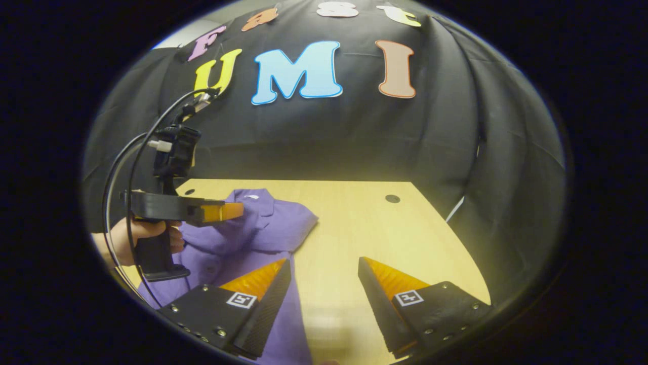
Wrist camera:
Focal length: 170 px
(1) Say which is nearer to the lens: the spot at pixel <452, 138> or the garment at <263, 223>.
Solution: garment at <263, 223>
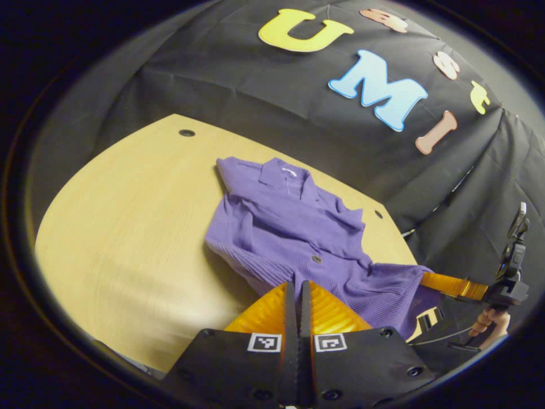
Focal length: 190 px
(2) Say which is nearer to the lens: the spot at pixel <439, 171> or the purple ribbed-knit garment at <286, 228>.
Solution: purple ribbed-knit garment at <286, 228>
